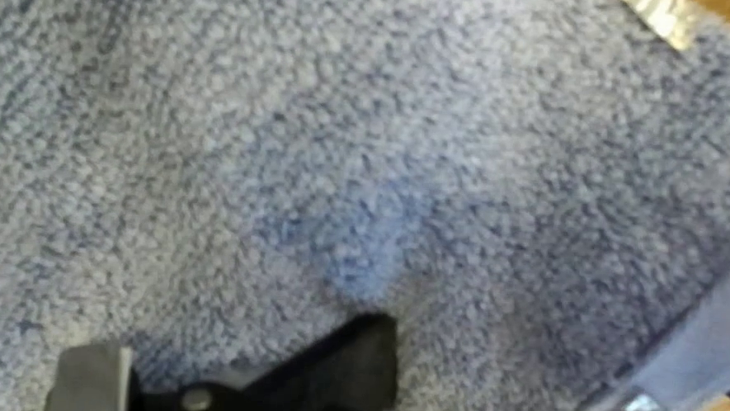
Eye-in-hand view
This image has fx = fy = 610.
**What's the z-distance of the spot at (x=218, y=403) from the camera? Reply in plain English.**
The spot at (x=218, y=403) appears at a camera distance of 100 millimetres.

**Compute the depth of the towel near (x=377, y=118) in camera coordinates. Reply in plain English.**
From the viewpoint of this photo, the towel near (x=377, y=118) is 129 millimetres away.

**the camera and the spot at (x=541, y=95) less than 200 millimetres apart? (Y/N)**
Y

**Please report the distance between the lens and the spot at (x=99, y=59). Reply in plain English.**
The camera is separated from the spot at (x=99, y=59) by 134 millimetres.

